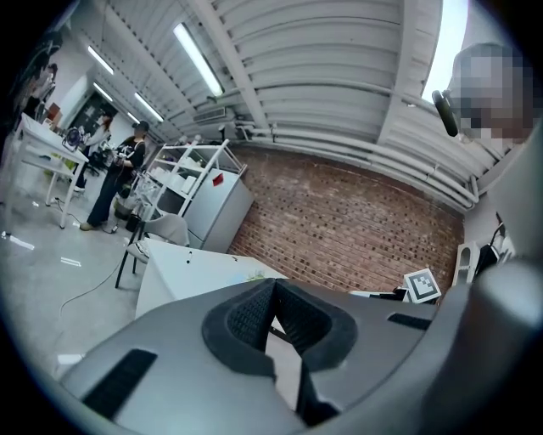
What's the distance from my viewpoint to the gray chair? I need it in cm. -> 117.7 centimetres
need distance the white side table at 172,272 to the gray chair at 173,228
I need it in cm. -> 102.5 centimetres
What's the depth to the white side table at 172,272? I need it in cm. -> 41.1 centimetres
